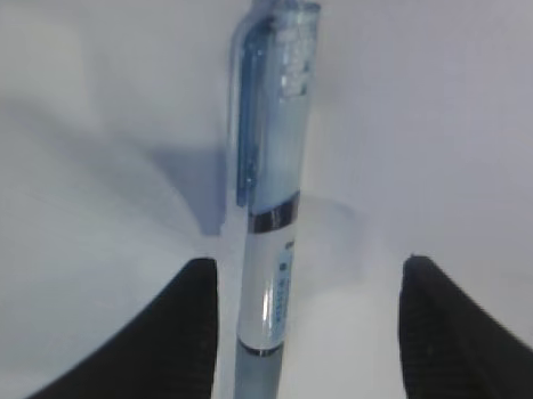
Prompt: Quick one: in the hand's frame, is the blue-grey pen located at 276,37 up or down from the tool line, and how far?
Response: 5.4 centimetres up

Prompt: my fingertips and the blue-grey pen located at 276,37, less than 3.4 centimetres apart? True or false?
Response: False

